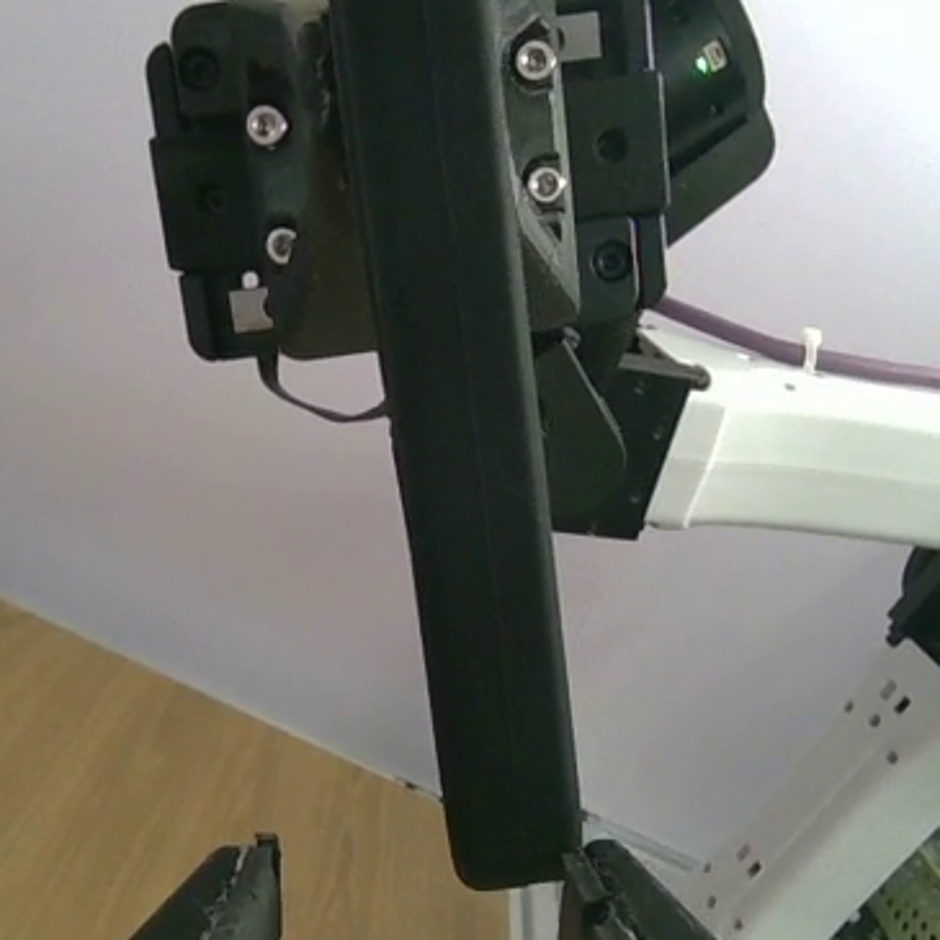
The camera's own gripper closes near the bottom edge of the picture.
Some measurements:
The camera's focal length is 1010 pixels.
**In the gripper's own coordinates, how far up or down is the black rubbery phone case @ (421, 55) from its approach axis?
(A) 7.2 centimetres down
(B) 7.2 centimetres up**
(B) 7.2 centimetres up

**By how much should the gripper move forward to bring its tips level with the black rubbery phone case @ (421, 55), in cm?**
1.6 centimetres.

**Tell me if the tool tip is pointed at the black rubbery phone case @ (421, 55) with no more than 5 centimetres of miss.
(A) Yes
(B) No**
(B) No

